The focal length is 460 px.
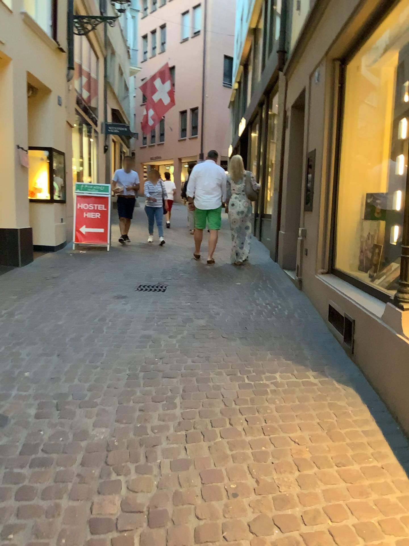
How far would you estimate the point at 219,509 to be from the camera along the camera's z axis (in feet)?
5.95

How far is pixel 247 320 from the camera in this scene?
425 cm

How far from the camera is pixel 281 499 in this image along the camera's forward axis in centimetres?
187

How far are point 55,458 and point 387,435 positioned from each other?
5.39 feet

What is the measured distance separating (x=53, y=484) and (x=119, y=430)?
48cm

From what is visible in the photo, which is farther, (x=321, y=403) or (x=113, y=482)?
(x=321, y=403)

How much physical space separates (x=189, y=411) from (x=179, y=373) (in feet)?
1.73

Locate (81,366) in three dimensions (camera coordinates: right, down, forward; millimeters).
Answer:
(-844, 686, 3133)

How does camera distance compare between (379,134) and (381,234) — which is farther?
(379,134)

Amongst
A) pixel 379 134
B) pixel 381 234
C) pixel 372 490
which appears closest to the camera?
pixel 372 490

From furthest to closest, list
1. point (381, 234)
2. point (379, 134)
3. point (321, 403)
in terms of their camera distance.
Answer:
point (379, 134)
point (381, 234)
point (321, 403)

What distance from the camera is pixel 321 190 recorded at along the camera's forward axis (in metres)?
4.54

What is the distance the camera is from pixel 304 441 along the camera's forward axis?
7.45 feet

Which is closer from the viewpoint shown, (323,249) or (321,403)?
(321,403)

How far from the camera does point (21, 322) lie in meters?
3.94

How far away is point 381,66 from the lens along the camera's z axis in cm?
422

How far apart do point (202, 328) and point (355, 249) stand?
1.72 meters

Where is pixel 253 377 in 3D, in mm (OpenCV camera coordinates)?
(330, 731, 3014)

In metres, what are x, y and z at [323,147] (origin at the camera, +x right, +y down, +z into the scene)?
(1.20, -1.19, 4.53)

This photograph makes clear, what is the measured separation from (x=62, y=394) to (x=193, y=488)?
1145 millimetres

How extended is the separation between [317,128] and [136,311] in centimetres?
262

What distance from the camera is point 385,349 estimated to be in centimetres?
259

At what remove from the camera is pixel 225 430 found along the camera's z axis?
7.80ft
